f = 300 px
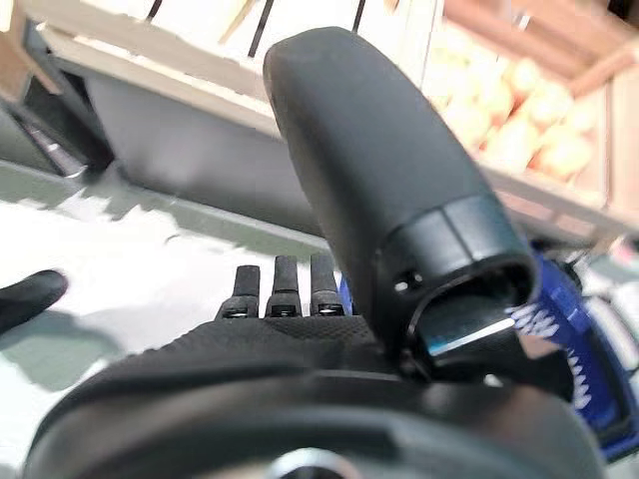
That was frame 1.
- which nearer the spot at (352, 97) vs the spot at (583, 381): The spot at (352, 97)
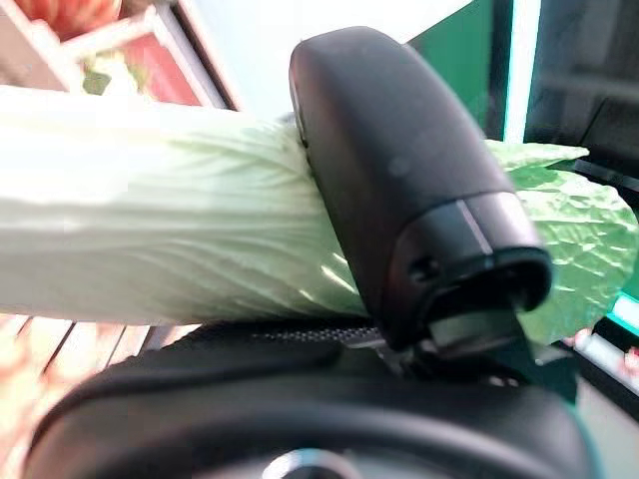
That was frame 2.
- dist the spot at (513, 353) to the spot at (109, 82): 58 cm
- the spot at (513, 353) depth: 5 cm
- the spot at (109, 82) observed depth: 45 cm
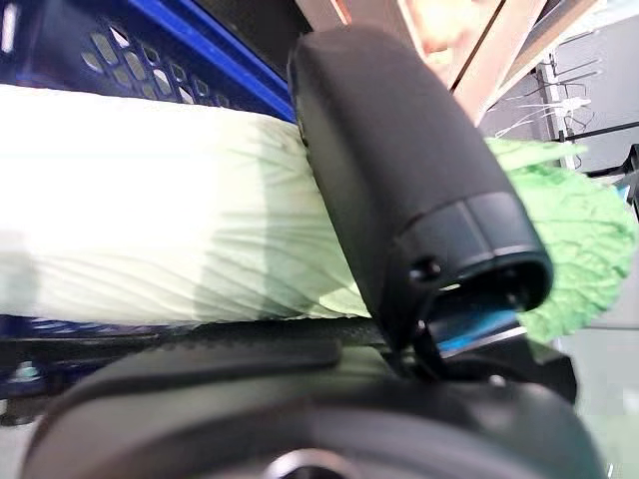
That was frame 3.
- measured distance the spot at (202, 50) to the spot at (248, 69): 5 cm
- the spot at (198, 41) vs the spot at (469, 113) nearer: The spot at (198, 41)
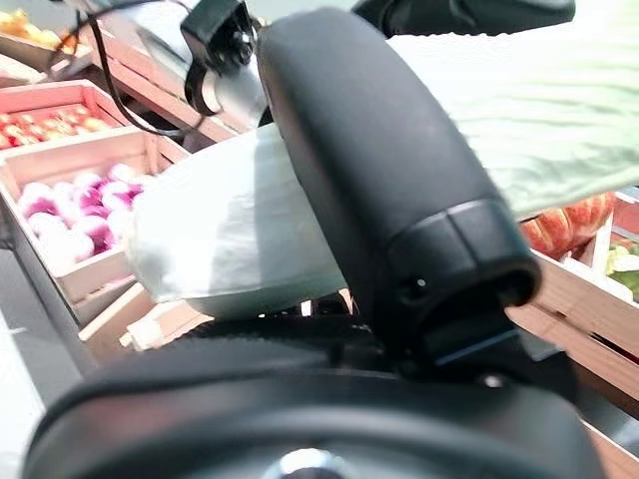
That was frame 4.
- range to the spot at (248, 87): 19 cm
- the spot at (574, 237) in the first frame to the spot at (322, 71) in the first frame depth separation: 45 cm
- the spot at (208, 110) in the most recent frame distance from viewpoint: 21 cm
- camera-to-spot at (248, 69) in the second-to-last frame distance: 33 cm
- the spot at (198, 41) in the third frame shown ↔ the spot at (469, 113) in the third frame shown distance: 36 cm
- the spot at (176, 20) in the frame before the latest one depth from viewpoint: 26 cm
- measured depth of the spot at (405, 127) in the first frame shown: 6 cm
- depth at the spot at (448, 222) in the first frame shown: 5 cm
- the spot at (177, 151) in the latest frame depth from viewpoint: 86 cm
